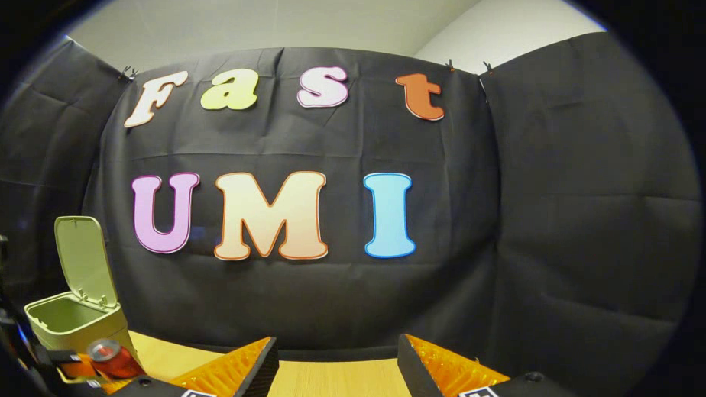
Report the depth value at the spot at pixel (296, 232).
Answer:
0.668 m
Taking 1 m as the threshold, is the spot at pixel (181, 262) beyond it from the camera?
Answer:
No
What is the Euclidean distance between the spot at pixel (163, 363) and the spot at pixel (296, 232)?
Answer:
0.576 m
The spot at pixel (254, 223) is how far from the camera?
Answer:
0.652 m
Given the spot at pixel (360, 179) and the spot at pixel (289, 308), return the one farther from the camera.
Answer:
The spot at pixel (360, 179)
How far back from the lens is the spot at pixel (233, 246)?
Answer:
0.632 m
